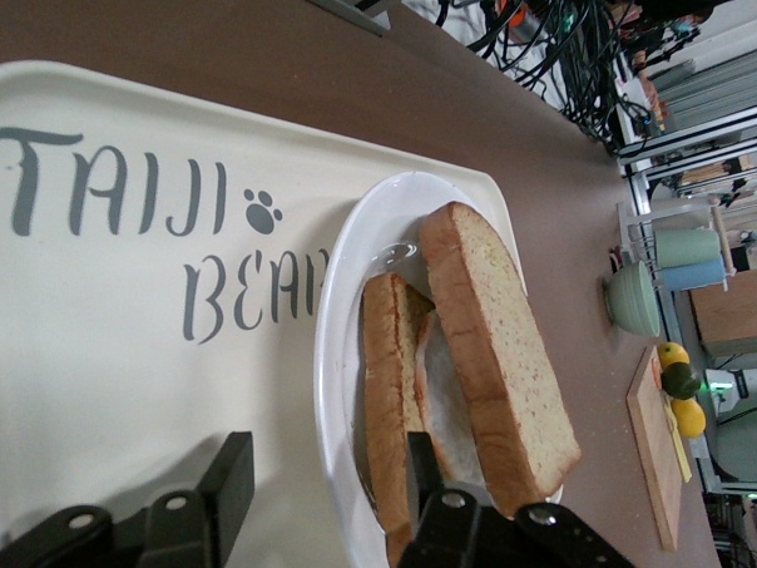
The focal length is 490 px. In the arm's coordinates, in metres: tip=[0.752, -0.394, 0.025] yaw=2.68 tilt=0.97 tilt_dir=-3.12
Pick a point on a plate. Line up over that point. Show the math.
Plate: pixel (379, 228)
Spot straight below the gripper: (329, 456)
Gap right in the image ≈ 0.036 m
Gap up in the image ≈ 0.095 m
Image right, in the arm's axes = (cos(yaw), sin(yaw)) = (cos(2.68), sin(2.68)) = (-0.895, 0.445)
Image up, in the arm's axes = (-sin(yaw), cos(yaw)) = (-0.445, -0.895)
Move = gap right · image right + gap up · image up = 0.036 · (-0.895, 0.445) + 0.095 · (-0.445, -0.895) = (-0.074, -0.069) m
New position = tip + move = (0.752, -0.394) + (-0.074, -0.069) = (0.678, -0.463) m
Length of the move = √((-0.074)² + (-0.069)²) = 0.101 m
Lined up to begin with (within 0.02 m)? 0.101 ≥ 0.02, so no
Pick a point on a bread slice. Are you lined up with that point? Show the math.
Bread slice: pixel (394, 307)
Spot straight below the gripper: (329, 456)
Gap right in the image ≈ 0.046 m
Gap up in the image ≈ 0.060 m
Image right, in the arm's axes = (cos(yaw), sin(yaw)) = (cos(2.68), sin(2.68)) = (-0.895, 0.445)
Image up, in the arm's axes = (-sin(yaw), cos(yaw)) = (-0.445, -0.895)
Move = gap right · image right + gap up · image up = 0.046 · (-0.895, 0.445) + 0.060 · (-0.445, -0.895) = (-0.068, -0.033) m
New position = tip + move = (0.752, -0.394) + (-0.068, -0.033) = (0.684, -0.427) m
Length of the move = √((-0.068)² + (-0.033)²) = 0.076 m
Lined up (within 0.02 m)? 0.076 ≥ 0.02, so no
